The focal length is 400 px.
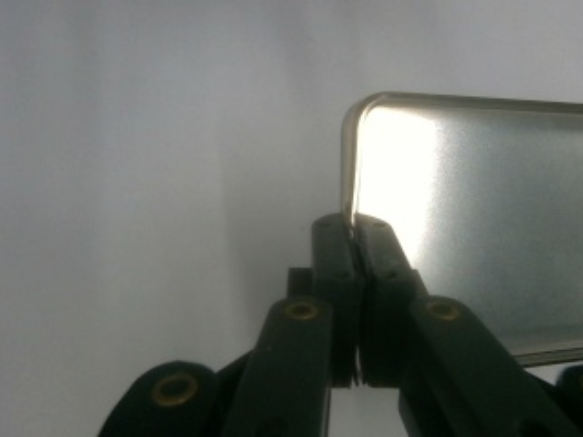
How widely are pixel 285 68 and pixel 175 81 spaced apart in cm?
5.2

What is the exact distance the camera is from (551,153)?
9.7cm

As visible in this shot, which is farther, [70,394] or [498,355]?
[70,394]

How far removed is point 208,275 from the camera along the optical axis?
155 millimetres

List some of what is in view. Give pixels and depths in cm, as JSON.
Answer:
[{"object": "case", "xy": [518, 226], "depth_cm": 10.0}]

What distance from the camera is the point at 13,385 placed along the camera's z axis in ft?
0.435

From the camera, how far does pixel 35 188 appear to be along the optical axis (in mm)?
151

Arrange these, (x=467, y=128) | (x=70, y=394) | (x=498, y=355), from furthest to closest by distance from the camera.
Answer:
(x=70, y=394), (x=467, y=128), (x=498, y=355)

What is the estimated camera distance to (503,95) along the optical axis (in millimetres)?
225

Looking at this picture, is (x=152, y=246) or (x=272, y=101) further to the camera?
(x=272, y=101)

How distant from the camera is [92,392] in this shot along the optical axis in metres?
0.136

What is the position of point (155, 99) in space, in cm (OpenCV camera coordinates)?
(-5.8, -5.1, 17.2)

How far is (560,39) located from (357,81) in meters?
0.160

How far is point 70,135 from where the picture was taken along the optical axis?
159mm

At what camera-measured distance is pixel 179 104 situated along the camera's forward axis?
0.569 feet

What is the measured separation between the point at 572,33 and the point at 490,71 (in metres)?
0.088

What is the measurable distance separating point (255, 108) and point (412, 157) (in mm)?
107

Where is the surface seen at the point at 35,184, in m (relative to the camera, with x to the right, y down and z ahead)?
(-0.095, -0.013, 0.151)
